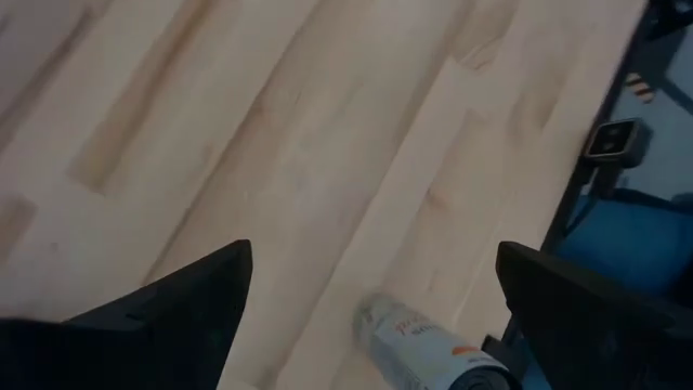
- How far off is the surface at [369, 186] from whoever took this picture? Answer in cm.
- Approx. 33.9 cm.
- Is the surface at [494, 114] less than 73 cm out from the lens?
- Yes.
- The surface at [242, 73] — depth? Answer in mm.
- Approx. 310 mm.
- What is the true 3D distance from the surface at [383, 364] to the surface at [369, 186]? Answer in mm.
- Approx. 157 mm.
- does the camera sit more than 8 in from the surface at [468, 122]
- Yes.
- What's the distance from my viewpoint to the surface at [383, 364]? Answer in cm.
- Approx. 25.5 cm.
